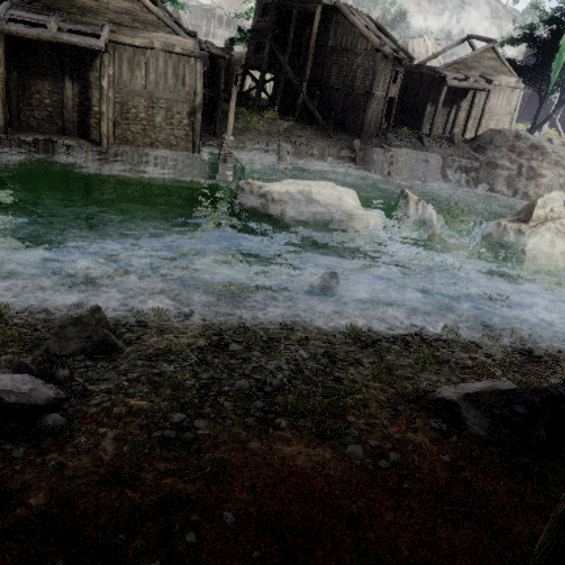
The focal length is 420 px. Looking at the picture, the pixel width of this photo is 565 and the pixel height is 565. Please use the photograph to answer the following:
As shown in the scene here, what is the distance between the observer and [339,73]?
34751 millimetres

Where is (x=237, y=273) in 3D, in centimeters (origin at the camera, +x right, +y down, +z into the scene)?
(-139, -25, 1281)

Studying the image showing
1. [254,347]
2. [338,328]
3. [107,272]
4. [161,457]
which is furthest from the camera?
[107,272]

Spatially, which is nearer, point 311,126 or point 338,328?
point 338,328

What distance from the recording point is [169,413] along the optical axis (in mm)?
5312

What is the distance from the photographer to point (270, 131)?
33478 millimetres

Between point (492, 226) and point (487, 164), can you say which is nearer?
point (492, 226)

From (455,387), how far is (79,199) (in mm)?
17066

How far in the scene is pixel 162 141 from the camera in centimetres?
2502

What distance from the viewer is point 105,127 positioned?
858 inches

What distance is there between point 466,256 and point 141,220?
46.4ft

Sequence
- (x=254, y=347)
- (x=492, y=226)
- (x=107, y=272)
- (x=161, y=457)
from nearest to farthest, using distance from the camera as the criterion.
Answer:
(x=161, y=457) < (x=254, y=347) < (x=107, y=272) < (x=492, y=226)

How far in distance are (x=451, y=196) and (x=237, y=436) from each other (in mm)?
27105

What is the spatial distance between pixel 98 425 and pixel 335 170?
2655cm

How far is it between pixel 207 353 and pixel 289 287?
526 centimetres

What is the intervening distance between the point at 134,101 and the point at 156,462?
23.8 metres

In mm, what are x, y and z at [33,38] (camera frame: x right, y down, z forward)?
(-11643, -11368, 19387)

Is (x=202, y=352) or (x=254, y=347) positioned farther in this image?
(x=254, y=347)

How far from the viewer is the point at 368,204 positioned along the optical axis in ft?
79.5

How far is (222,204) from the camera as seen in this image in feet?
67.0

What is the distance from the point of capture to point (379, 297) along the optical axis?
1219 centimetres

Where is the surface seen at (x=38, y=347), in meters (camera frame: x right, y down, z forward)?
(-4.06, 1.08, 6.88)

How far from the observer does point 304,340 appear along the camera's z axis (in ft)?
27.4
